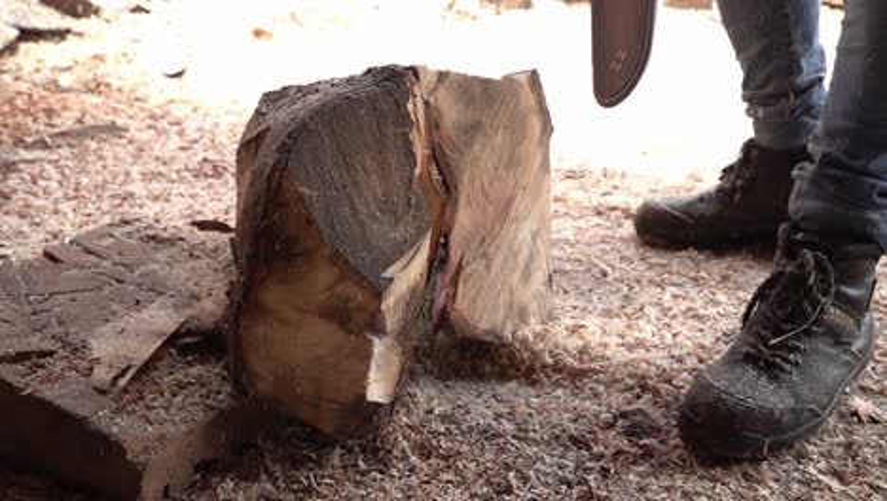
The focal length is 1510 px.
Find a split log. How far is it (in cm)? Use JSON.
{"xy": [383, 234], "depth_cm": 144.8}
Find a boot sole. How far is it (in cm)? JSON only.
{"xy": [766, 443], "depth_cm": 152.0}
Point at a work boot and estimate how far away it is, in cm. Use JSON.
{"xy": [787, 353], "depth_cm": 158.7}
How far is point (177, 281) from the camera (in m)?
1.707
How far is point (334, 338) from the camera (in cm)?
144.7
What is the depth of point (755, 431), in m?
1.516
